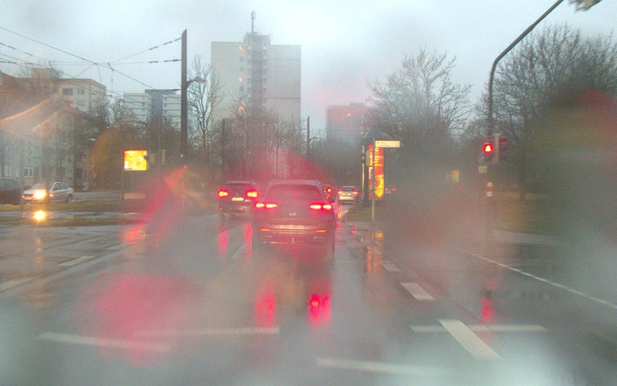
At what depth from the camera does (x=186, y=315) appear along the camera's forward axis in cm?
744

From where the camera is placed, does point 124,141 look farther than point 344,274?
Yes

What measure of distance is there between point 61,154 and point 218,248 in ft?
201

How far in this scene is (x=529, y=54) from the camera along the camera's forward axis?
44.3 m

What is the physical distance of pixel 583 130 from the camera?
3581cm

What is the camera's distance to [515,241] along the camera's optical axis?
19462mm

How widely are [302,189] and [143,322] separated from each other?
21.4ft

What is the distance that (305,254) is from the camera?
13.0 m

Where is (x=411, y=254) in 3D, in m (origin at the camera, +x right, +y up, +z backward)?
(4.23, -2.41, -26.03)

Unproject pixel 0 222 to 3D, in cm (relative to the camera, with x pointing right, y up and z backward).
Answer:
(-1155, -104, -2366)

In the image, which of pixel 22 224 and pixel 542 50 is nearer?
pixel 22 224

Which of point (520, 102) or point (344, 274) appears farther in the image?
point (520, 102)

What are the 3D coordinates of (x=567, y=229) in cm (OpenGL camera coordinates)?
(945, -126, -2305)

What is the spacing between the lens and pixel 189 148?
1213 inches

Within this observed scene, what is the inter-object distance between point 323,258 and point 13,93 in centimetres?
2783

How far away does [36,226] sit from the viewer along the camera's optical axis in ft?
66.8

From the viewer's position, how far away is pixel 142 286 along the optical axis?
9548 millimetres

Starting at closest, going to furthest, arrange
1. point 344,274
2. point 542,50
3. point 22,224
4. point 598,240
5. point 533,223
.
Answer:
point 344,274 < point 598,240 < point 22,224 < point 533,223 < point 542,50

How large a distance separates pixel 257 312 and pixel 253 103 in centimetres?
3449

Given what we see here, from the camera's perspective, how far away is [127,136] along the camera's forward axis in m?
46.8

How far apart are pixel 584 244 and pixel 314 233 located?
9.84 metres

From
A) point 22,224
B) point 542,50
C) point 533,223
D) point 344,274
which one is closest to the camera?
point 344,274

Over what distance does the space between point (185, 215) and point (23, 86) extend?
12.2 m
